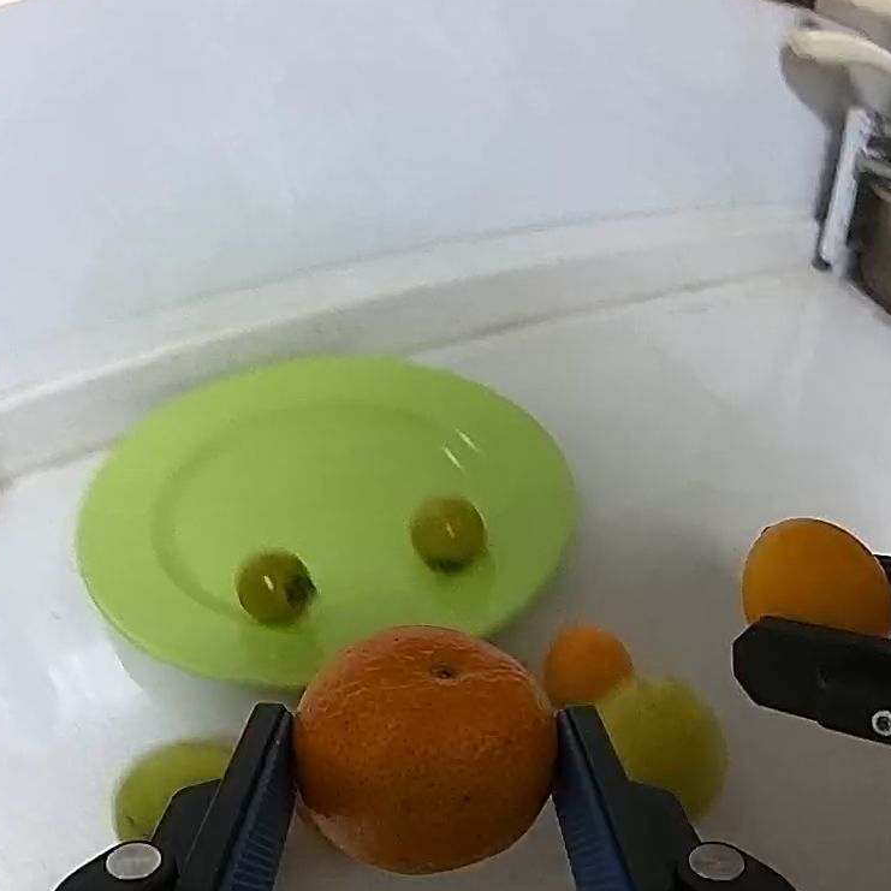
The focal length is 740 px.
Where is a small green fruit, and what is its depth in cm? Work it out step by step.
Location: (447, 529)
Opposite edges: (411, 533), (485, 533)
Span in the image = 485 - 411 = 74 px
Physical span: about 2.9 cm
Depth = focal length * physical span / span in the image = 740 * 2.9 / 74 = 29.0 cm
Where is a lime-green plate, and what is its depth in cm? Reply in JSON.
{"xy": [314, 459], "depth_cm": 36.0}
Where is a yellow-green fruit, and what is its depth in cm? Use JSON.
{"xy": [669, 741], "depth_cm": 19.7}
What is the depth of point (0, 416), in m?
0.340
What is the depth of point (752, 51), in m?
0.444
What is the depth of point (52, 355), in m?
0.350
